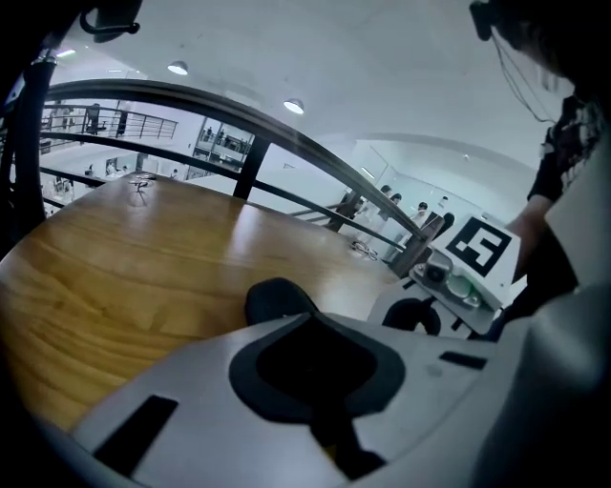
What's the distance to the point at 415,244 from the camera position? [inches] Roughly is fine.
49 inches
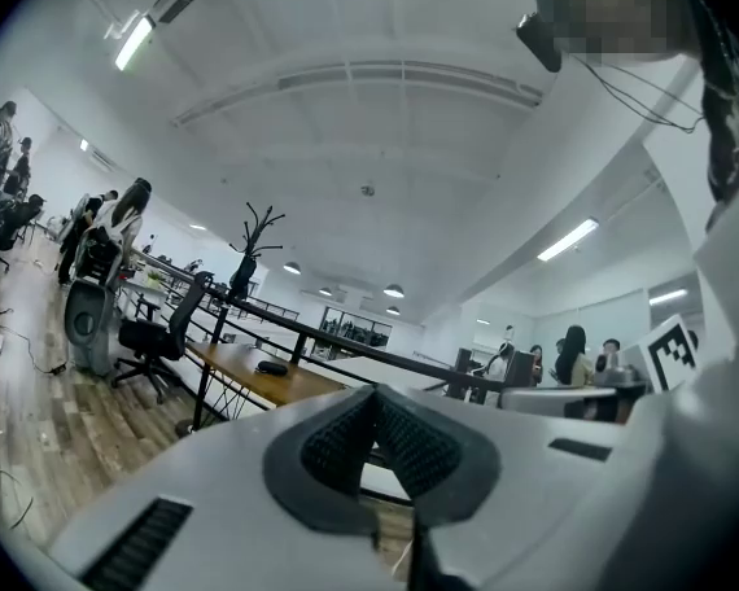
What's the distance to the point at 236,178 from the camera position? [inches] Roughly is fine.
135 inches
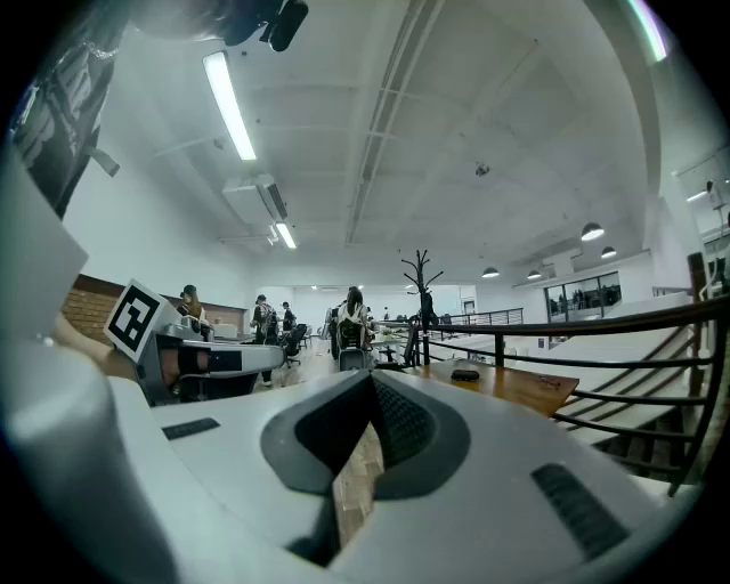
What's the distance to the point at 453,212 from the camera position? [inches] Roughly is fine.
150 inches
